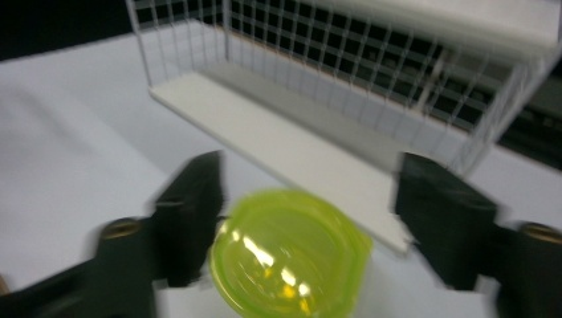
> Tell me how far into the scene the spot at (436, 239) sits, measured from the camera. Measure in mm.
74 millimeters.
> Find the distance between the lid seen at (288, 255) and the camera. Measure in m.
0.196 meters.
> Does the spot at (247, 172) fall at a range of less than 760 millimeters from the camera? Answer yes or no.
Yes.
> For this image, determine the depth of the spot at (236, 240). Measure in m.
0.197 meters.
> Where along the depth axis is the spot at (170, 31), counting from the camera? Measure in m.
0.616 meters.
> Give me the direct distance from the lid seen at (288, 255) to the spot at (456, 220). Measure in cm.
14.3 centimeters.
